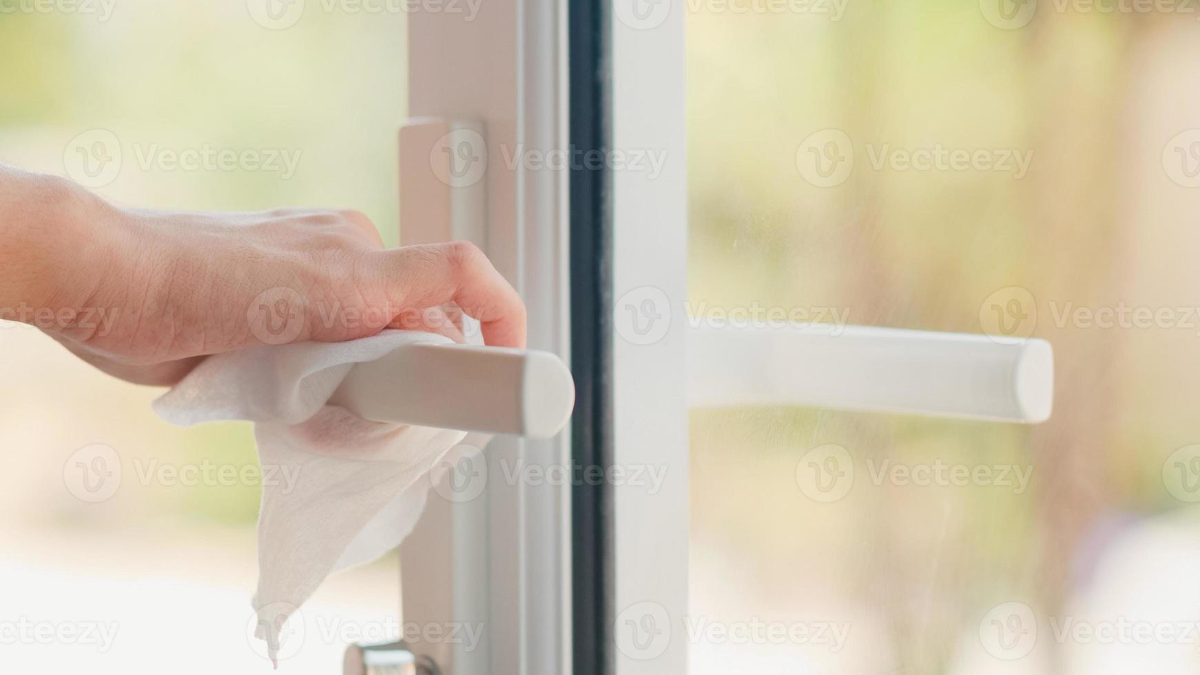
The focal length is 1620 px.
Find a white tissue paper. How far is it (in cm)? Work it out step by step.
Position in the image: (317, 461)
Edges: (279, 346), (348, 566)
Apparent span = √((348 − 279)² + (566 − 346)²) = 231 px
Physical span ≈ 8.5 cm
Distance = focal length × physical span / apparent span = 1620 × 8.5 / 231 = 59.6 cm
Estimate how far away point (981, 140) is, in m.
0.59
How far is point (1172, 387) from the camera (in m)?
0.56
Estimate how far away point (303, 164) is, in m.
0.80
